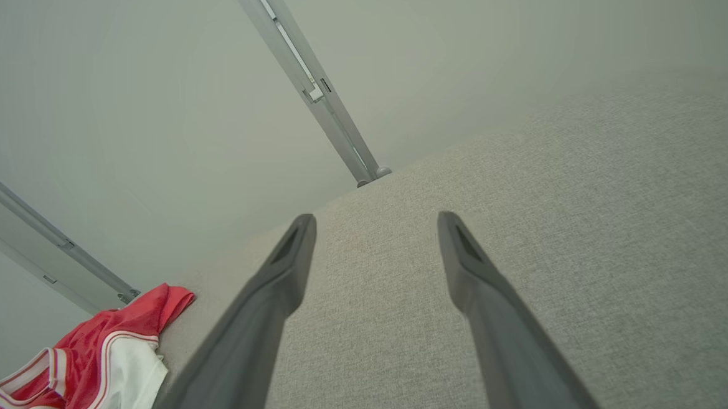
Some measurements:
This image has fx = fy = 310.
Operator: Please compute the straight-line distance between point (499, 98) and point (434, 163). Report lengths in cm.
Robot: about 37.7 cm
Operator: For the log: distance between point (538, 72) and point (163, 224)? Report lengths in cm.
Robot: about 109.3 cm
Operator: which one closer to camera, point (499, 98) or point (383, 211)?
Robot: point (383, 211)
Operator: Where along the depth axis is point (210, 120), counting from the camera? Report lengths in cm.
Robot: about 74.2 cm
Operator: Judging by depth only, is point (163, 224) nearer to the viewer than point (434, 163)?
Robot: no
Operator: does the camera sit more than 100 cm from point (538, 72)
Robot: no
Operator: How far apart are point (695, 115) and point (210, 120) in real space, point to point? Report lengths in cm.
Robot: about 83.9 cm
